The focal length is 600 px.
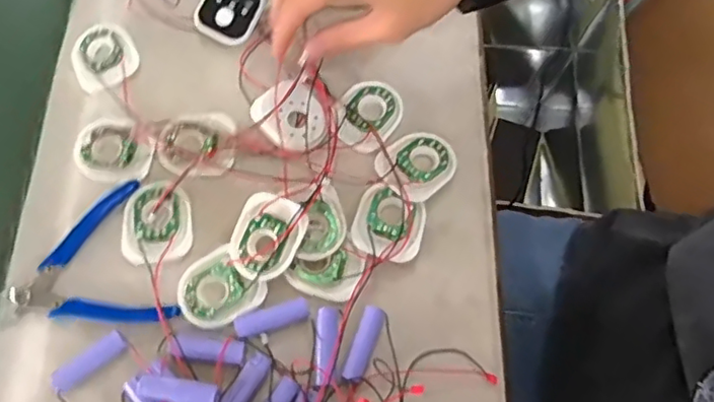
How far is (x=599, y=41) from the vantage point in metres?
1.034

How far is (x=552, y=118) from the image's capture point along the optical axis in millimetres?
1279

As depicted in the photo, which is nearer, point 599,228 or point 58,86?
point 58,86

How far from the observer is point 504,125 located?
1.207m

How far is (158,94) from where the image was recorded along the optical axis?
0.456 metres

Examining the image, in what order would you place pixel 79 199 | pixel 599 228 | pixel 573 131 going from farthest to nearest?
1. pixel 573 131
2. pixel 599 228
3. pixel 79 199

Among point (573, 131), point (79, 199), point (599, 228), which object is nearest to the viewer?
point (79, 199)

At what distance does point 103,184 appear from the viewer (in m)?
0.435

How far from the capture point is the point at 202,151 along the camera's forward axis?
44.1cm

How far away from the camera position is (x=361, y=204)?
430 mm

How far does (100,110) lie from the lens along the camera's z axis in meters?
0.452

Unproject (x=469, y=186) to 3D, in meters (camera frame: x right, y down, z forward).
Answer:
(0.082, -0.011, 0.449)

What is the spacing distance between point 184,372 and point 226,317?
4.3cm

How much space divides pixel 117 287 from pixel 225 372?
9.5 centimetres

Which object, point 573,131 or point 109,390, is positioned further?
point 573,131

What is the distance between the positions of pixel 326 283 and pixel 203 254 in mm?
89

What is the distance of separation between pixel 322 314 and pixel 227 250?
80mm

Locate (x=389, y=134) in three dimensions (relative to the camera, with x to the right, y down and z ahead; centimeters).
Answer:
(2.4, -5.0, 45.3)

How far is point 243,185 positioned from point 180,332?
4.33 inches

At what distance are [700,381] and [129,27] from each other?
1.620ft

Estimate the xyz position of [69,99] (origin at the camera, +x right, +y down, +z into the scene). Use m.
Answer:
(-0.223, -0.078, 0.453)

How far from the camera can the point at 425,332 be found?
0.410 meters

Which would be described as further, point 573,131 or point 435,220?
point 573,131
